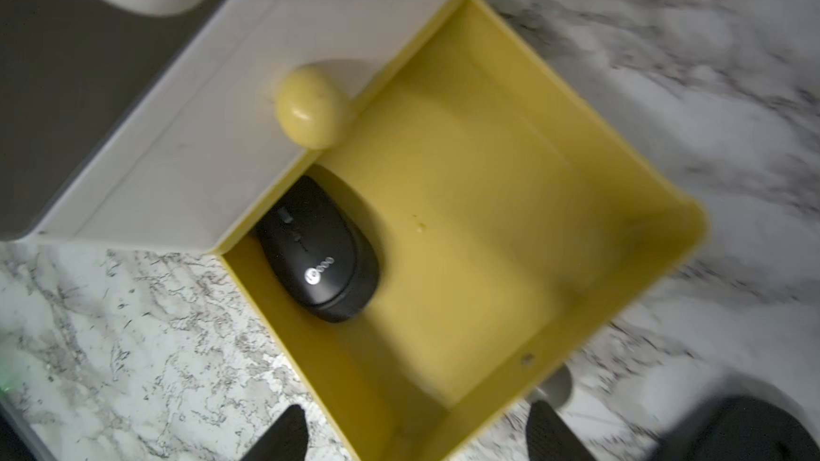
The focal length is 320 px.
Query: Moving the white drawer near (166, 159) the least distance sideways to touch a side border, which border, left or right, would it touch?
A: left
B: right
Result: A
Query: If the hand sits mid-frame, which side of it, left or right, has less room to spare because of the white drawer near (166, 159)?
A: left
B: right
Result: A
